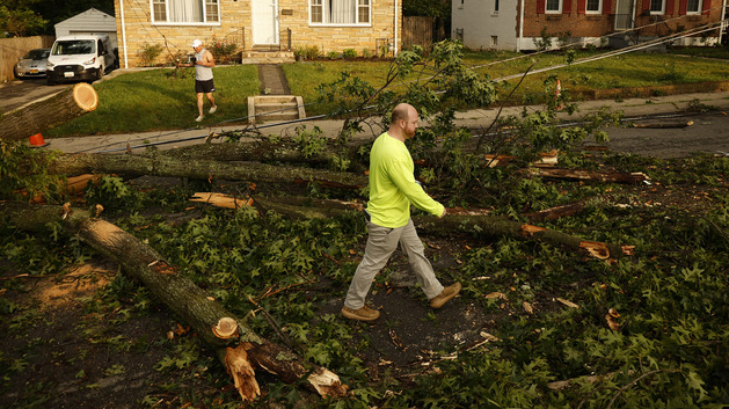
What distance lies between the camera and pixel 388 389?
4448mm

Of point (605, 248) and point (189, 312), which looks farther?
point (605, 248)

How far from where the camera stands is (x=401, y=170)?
516cm

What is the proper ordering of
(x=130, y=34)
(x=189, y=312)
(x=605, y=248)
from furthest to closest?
(x=130, y=34), (x=605, y=248), (x=189, y=312)

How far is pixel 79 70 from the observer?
24.4 meters

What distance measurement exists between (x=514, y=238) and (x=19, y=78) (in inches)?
1056

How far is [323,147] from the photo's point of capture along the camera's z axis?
8.53m

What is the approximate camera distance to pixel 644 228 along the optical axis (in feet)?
23.0

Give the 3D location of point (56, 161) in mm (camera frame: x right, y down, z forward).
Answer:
(-3887, -541, 8009)

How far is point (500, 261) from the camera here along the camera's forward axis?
6.46 m

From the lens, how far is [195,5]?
2643 cm

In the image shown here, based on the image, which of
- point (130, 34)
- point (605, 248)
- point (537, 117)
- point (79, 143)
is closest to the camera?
point (605, 248)

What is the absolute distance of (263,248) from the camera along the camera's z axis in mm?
6780

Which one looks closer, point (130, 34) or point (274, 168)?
point (274, 168)

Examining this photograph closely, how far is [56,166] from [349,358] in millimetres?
5177

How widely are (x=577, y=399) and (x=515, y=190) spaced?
165 inches

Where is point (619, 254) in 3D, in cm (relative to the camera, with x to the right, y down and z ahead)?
(258, 50, 614)

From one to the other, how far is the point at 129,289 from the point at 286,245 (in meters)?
1.65

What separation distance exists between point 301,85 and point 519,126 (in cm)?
1196

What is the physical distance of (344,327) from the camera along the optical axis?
17.6 feet

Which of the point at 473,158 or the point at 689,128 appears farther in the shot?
the point at 689,128

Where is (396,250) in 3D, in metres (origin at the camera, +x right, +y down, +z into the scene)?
(0.38, 0.54, 7.19)

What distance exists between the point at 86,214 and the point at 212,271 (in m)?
1.71
